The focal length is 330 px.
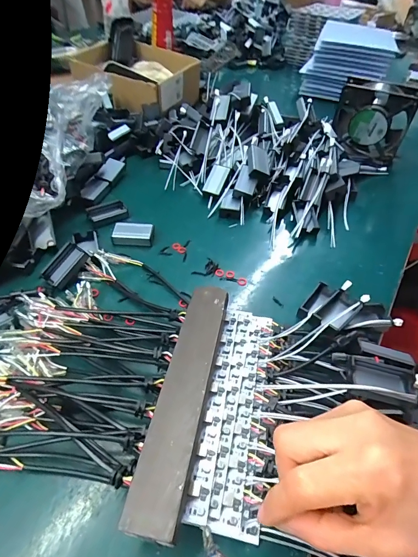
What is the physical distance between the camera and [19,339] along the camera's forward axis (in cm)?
30.8

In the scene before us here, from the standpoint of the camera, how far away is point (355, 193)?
510 millimetres

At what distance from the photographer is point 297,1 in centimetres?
116.2

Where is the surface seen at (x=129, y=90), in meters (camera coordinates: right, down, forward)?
(-0.140, -0.332, 0.592)

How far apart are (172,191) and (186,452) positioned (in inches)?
14.77

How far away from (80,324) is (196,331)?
0.396ft

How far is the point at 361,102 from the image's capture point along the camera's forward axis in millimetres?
553

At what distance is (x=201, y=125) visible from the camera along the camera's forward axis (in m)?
0.526

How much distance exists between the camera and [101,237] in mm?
437

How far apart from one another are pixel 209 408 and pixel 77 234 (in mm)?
279

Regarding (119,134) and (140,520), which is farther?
(119,134)

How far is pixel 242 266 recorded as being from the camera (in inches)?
16.35

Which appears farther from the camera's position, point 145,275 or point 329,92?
point 329,92

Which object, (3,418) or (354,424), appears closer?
(354,424)

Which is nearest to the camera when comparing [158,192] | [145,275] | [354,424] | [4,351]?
[354,424]

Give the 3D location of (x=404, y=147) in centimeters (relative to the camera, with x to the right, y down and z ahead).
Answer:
(45.6, -30.6, 78.0)

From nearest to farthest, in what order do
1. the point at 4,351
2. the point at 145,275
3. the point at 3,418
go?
1. the point at 3,418
2. the point at 4,351
3. the point at 145,275

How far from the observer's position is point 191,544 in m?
0.231

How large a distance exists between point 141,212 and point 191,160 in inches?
5.06

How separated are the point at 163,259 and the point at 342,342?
225 millimetres

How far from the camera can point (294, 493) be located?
0.182m

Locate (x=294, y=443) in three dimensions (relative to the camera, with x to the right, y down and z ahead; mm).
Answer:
(51, 99, 200)

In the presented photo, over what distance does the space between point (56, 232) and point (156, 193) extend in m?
0.156
